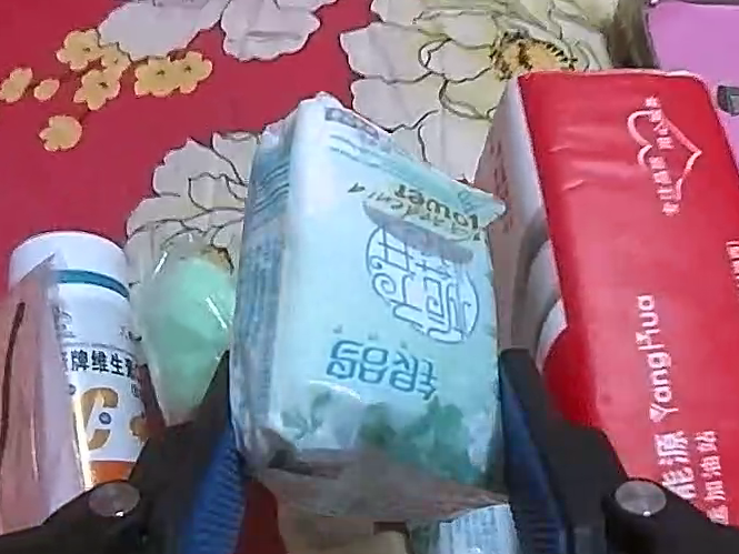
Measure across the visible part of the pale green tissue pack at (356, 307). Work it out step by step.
Real size ≈ 4.5 cm
Edges: (237, 307), (494, 309)
Apparent size = √((494 - 237)² + (309 - 307)²) = 257 px
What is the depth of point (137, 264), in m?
0.27
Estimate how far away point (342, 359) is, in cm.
9.8
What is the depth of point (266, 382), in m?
0.10
